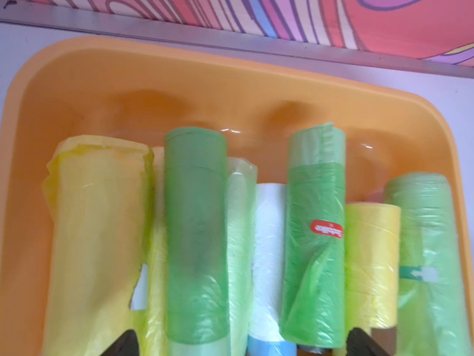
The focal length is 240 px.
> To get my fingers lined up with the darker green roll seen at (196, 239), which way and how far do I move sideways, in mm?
Left: 26 mm
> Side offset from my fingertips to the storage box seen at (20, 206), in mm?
Left: 126 mm
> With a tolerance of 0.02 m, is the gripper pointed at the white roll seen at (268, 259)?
No
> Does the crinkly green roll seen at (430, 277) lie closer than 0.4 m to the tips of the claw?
Yes
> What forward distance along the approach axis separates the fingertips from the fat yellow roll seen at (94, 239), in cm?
Around 3.7 cm
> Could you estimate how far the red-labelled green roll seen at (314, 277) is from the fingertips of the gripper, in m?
Around 0.083 m
